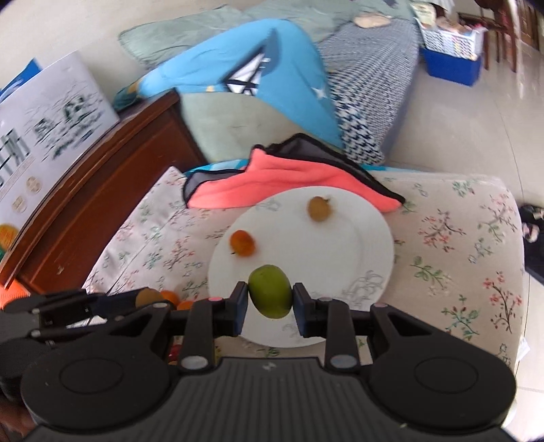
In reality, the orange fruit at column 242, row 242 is 1.1 inches wide.
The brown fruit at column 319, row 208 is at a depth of 11.2 inches.
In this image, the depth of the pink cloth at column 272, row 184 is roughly 14.0 inches.
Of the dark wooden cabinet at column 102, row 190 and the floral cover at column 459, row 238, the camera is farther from the dark wooden cabinet.
